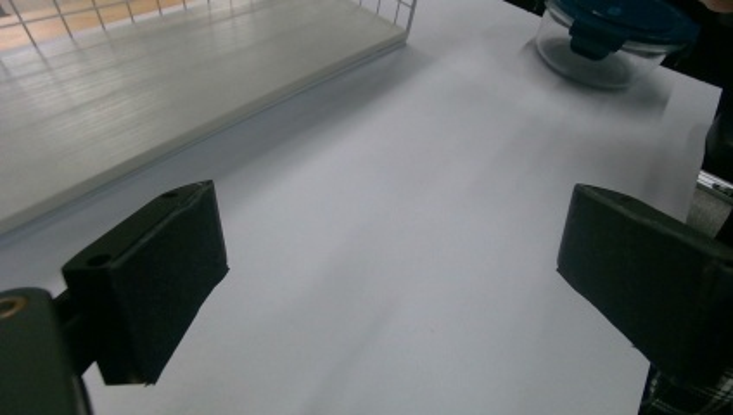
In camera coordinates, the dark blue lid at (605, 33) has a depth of 14.2 inches.
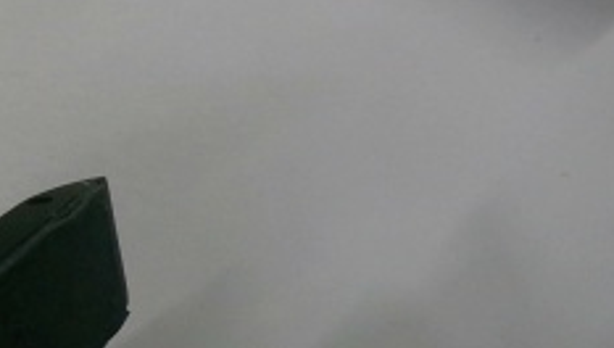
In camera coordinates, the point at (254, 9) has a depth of 6.8 inches.
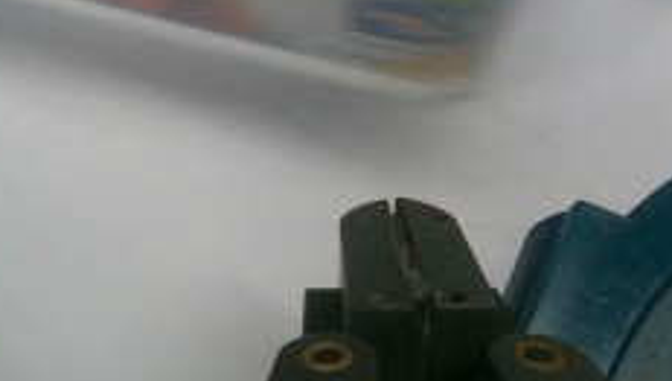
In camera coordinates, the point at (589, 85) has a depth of 7.2 inches.
